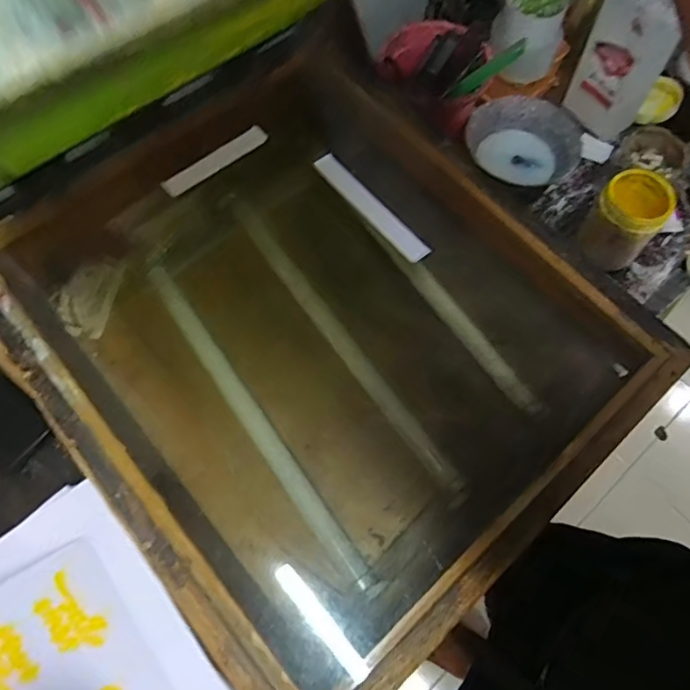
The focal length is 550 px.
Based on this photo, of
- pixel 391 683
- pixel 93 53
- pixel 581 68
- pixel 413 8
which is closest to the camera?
pixel 93 53

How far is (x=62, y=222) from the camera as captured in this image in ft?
2.07

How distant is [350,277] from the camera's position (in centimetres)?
69.1

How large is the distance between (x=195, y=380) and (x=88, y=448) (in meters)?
0.18

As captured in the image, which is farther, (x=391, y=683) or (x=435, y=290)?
(x=435, y=290)

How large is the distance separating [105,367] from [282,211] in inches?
11.12

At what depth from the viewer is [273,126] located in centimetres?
67.3

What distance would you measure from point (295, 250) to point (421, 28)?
0.33 meters

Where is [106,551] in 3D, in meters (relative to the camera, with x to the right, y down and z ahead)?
(-0.228, 0.199, 0.540)

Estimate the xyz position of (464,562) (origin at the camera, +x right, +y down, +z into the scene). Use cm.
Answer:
(9.9, 17.9, 44.8)

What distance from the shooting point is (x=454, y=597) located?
1.437 ft

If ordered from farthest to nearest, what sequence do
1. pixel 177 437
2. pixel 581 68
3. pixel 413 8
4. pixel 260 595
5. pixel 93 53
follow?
pixel 413 8, pixel 581 68, pixel 177 437, pixel 260 595, pixel 93 53

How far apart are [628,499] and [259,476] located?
47.95 inches

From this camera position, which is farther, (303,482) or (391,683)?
(303,482)

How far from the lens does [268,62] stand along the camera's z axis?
2.101ft

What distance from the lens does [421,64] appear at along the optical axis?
0.73 metres

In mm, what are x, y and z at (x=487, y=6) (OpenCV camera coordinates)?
(204, -484, 770)

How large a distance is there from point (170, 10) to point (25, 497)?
607mm

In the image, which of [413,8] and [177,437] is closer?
[177,437]

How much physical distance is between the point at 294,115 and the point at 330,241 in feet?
0.53

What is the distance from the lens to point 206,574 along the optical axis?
454mm

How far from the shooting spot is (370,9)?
1.00 metres

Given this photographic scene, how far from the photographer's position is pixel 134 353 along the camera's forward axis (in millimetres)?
667
